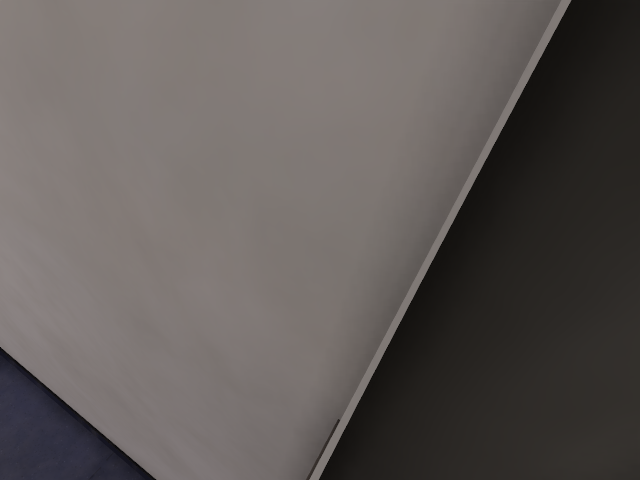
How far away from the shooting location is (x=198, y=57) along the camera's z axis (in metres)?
0.272

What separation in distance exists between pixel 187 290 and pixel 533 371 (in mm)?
352

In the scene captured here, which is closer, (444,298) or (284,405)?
(444,298)

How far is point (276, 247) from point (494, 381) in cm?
19.2

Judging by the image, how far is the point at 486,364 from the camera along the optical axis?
286 millimetres

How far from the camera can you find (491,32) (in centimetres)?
17.9

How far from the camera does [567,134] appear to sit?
185mm

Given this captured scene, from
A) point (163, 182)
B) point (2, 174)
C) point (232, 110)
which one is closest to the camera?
point (232, 110)

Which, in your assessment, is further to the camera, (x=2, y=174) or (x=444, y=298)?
(x=2, y=174)

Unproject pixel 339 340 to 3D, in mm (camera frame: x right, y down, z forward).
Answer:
(17, 89, 362)

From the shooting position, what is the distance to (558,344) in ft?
0.810

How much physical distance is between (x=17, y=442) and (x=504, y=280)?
5.528 ft

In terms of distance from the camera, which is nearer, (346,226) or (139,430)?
(346,226)

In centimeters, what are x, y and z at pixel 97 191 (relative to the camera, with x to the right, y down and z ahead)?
(-24.4, -5.3, 44.7)

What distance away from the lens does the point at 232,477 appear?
79.5cm

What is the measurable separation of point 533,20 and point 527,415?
0.257m

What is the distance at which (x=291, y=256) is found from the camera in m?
0.334

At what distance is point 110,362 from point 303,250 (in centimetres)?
66.9

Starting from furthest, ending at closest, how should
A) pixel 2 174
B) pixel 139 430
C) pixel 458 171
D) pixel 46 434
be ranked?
pixel 46 434
pixel 139 430
pixel 2 174
pixel 458 171

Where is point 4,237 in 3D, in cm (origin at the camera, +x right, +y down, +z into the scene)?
(-55.7, -0.4, 72.0)

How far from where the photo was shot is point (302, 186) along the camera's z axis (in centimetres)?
28.6

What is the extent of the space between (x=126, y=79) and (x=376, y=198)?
22.3cm

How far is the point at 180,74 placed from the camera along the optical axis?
288 millimetres
